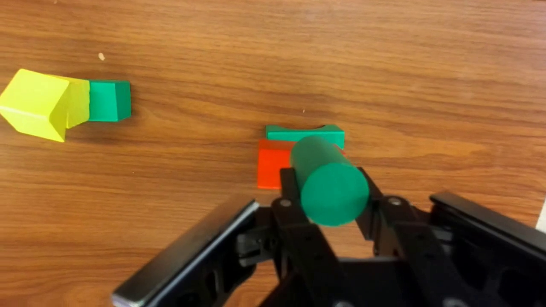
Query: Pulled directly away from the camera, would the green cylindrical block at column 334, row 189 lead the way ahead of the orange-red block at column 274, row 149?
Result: No
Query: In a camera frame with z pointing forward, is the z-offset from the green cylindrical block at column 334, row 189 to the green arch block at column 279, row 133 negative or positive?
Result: Positive
